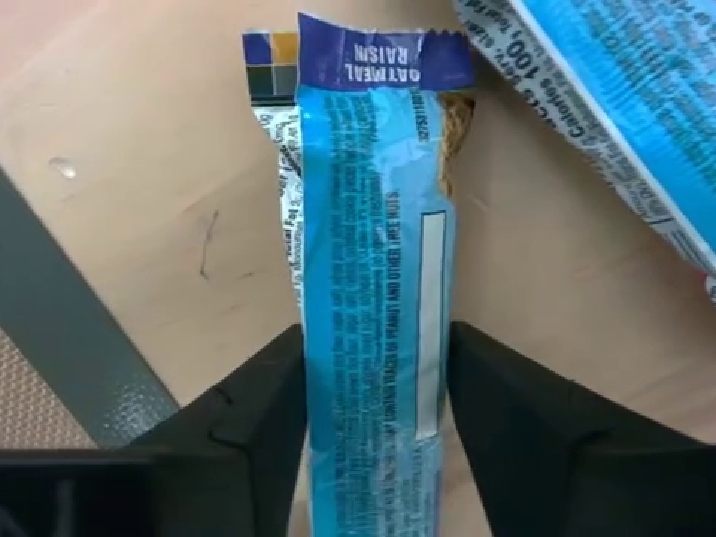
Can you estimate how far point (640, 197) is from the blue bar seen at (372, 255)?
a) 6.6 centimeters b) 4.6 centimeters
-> b) 4.6 centimeters
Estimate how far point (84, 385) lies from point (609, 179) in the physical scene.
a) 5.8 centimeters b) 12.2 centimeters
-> b) 12.2 centimeters
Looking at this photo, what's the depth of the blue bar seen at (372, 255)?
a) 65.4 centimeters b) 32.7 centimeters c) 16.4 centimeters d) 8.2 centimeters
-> d) 8.2 centimeters
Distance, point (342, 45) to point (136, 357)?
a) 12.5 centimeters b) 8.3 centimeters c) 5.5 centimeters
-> b) 8.3 centimeters
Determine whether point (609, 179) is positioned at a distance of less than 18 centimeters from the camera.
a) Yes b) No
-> a) Yes
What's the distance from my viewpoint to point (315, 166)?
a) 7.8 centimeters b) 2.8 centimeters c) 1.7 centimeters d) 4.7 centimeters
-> a) 7.8 centimeters
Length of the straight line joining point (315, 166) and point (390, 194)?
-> 1.3 centimeters.
